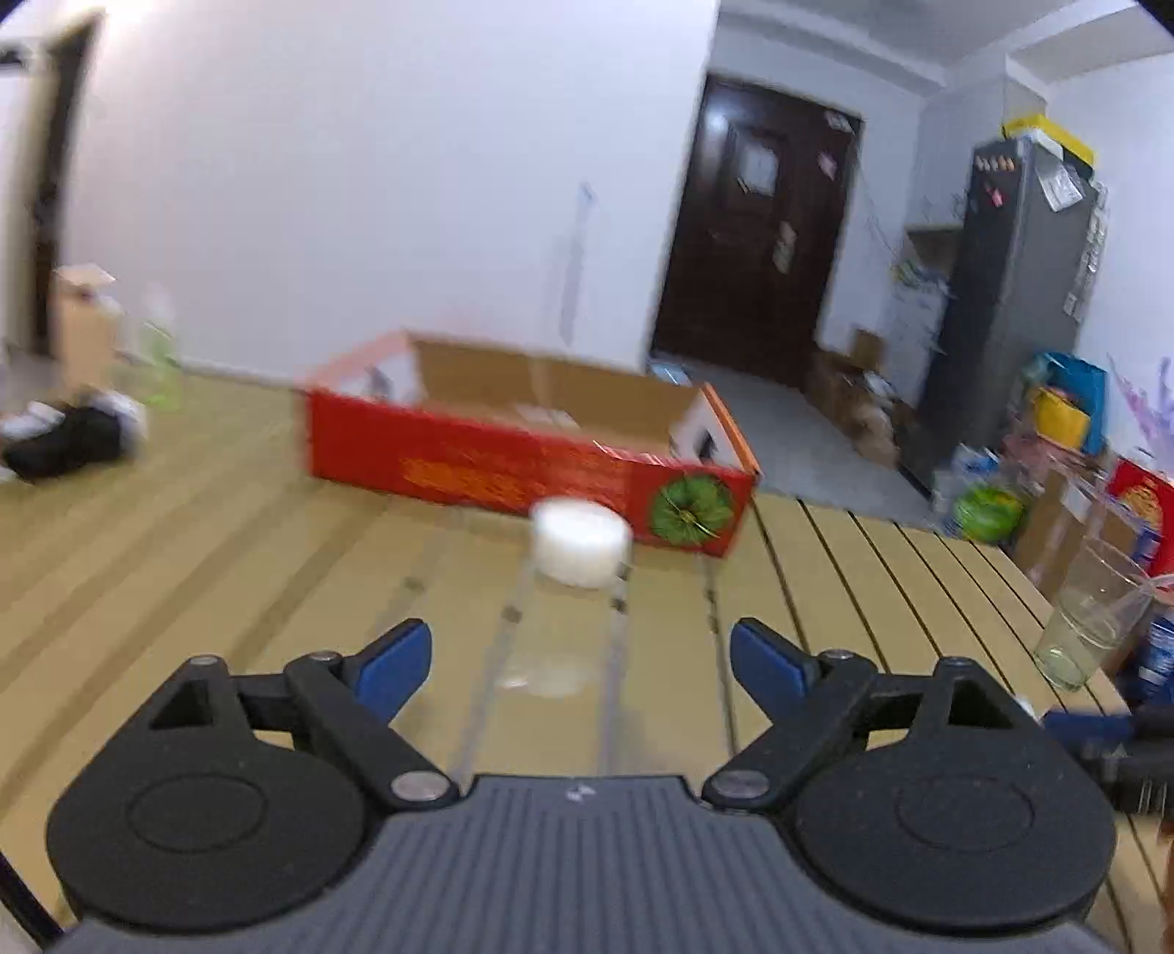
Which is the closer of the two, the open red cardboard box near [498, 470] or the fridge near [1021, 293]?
the open red cardboard box

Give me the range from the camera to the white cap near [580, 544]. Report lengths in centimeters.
34 cm

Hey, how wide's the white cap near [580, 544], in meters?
0.06 m

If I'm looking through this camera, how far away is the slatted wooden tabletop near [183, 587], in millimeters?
252 mm

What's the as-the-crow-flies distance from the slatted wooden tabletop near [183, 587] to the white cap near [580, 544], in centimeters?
25 cm

